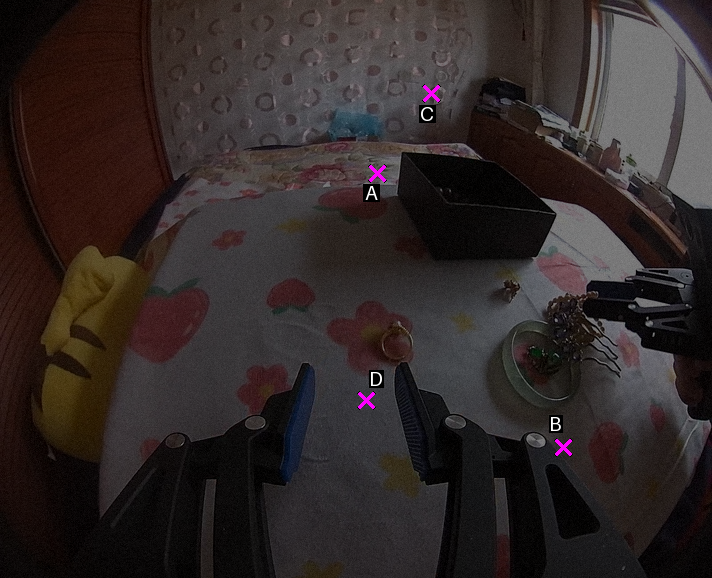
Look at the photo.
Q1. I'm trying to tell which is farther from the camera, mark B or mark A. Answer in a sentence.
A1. Mark A is deeper.

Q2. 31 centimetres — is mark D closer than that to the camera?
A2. Yes.

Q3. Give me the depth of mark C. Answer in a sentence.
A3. Mark C sits about 154.9 centimetres away.

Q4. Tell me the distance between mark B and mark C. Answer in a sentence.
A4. It comes to 223.7 centimetres.

